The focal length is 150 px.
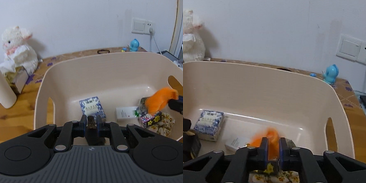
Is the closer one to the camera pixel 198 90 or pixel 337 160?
pixel 337 160

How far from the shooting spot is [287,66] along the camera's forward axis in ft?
1.935

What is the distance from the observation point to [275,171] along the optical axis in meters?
0.195

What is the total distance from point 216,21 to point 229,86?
0.375 m

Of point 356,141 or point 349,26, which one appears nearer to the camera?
point 356,141

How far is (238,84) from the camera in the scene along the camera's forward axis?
11.21 inches

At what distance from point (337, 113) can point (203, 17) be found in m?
0.583

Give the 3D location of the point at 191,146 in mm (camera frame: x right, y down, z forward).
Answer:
(-130, 84, 204)

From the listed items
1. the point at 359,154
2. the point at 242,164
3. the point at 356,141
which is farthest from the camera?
the point at 356,141

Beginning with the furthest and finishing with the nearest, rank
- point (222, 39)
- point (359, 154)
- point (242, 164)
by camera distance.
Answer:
point (222, 39), point (359, 154), point (242, 164)

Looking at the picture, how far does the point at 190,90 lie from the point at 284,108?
202 millimetres

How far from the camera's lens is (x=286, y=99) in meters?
0.288

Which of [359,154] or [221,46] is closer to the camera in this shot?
[359,154]

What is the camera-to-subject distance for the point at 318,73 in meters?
0.580

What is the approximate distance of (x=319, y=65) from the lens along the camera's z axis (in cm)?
57.2

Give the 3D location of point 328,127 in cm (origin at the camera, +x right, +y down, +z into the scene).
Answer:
(8.7, 5.6, 23.2)

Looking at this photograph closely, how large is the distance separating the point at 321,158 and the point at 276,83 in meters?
0.200

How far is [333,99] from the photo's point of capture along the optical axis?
22.2cm

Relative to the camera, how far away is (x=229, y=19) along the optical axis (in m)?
0.514

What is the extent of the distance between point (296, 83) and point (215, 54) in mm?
453

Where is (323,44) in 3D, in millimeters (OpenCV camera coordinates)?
(180, -174, 527)

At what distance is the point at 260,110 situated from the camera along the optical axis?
1.006 ft

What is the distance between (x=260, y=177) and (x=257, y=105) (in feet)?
0.476
